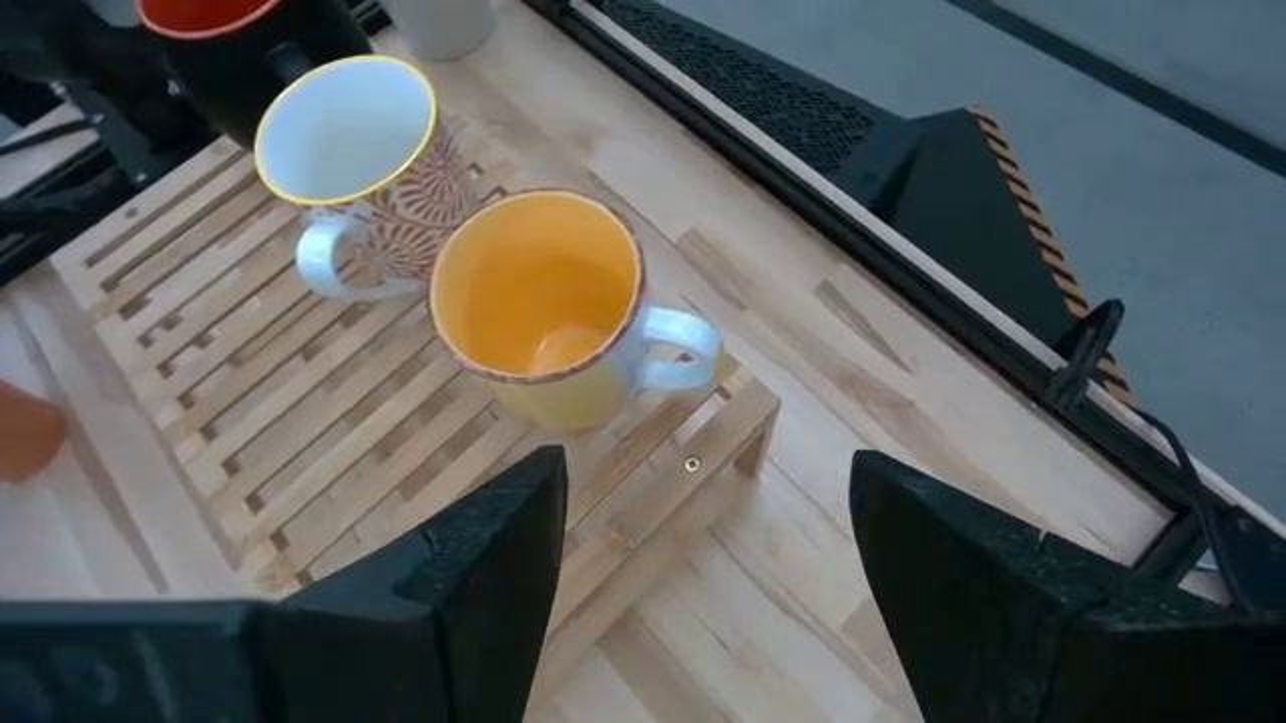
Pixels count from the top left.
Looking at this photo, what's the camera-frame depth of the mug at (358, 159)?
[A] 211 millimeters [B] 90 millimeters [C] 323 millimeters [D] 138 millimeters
C
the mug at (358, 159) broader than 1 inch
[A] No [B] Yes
B
